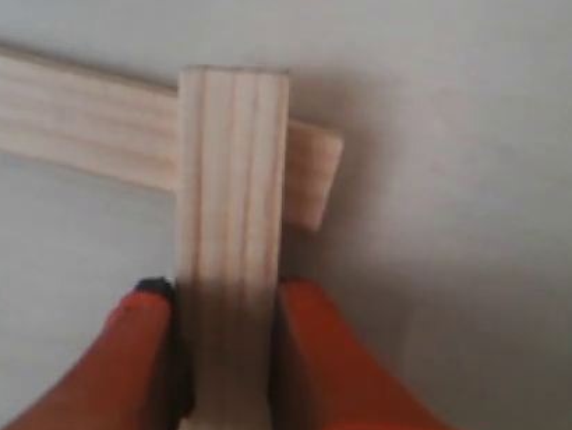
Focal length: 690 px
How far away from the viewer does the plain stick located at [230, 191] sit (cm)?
Looks like 10.8 cm.
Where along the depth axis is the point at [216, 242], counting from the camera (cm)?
11.0 cm or so.
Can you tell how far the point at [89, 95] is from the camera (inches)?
Approximately 4.6 in.
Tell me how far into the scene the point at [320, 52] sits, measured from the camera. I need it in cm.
Somewhere near 12.7 cm.
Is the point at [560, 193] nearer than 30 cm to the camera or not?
Yes.
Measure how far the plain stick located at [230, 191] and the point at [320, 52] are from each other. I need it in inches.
Estimated: 1.4 in.
